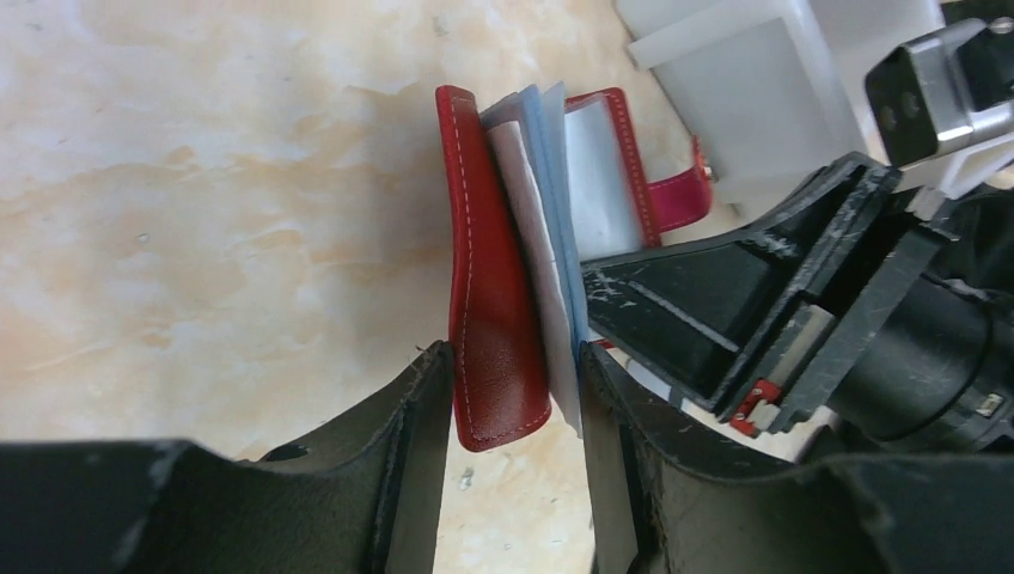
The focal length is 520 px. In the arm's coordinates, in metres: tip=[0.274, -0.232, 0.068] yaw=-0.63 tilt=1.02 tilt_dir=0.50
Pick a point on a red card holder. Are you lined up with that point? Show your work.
Red card holder: at (501, 389)
Going straight down, the gripper lands at: (512, 353)
Offset right in the image ≈ -0.004 m
Offset up in the image ≈ -0.010 m
Image right, in the arm's axes = (cos(yaw), sin(yaw)) = (cos(-0.63), sin(-0.63)) = (0.808, -0.589)
Image up, in the arm's axes = (-sin(yaw), cos(yaw)) = (0.589, 0.808)
Move = offset right · image right + offset up · image up = -0.004 · (0.808, -0.589) + (-0.010) · (0.589, 0.808) = (-0.009, -0.006) m
Target = tip + move = (0.274, -0.232) + (-0.009, -0.006) = (0.265, -0.238) m
Length of the move = √((-0.009)² + (-0.006)²) = 0.011 m
Lined up (within 0.02 m)? 0.011 < 0.02, so yes
